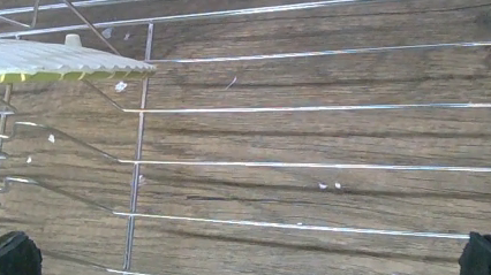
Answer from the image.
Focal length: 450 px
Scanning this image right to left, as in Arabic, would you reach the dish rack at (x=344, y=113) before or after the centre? Before.
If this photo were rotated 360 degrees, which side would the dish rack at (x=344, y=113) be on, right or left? Right.
